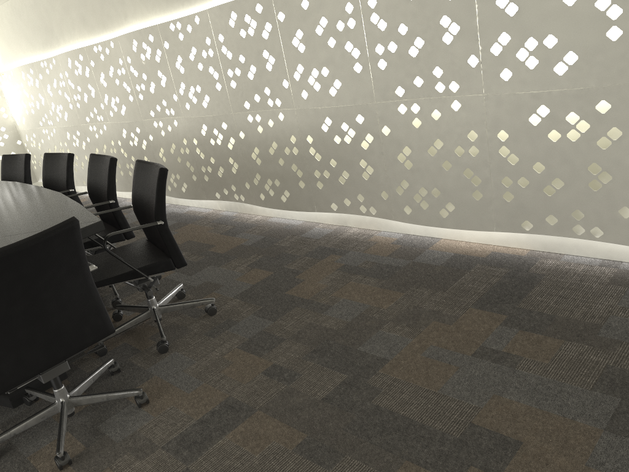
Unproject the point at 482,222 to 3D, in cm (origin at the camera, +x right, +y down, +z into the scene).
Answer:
(81, -6, 263)

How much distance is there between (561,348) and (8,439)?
6.57ft

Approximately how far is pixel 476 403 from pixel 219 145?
2.71 metres

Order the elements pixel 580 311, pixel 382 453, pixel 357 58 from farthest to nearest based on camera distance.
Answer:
1. pixel 357 58
2. pixel 580 311
3. pixel 382 453

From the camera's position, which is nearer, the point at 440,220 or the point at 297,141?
the point at 440,220

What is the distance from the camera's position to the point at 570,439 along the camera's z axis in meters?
1.49

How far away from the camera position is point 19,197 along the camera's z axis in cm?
284

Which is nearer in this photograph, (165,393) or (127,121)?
(165,393)

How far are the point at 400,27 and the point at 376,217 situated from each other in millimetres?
1025

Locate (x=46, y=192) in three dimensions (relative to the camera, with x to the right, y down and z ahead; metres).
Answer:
(-1.39, -0.23, 2.84)

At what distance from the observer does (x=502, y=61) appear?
2.26m

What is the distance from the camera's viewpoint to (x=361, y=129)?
2.91 m

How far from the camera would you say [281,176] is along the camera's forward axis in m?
3.51

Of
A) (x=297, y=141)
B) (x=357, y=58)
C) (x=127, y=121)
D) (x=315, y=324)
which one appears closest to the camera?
(x=315, y=324)

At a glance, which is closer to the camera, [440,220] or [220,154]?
[440,220]

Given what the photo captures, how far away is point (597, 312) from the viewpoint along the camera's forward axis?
2.01m

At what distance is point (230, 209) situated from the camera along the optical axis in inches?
165

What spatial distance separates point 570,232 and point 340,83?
141 cm

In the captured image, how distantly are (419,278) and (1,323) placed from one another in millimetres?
1698

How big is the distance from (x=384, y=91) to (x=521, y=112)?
2.35ft

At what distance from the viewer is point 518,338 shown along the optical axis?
1.96m

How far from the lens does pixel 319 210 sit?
3.40m

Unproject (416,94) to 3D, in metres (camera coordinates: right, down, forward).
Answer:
(0.49, -0.68, 2.63)
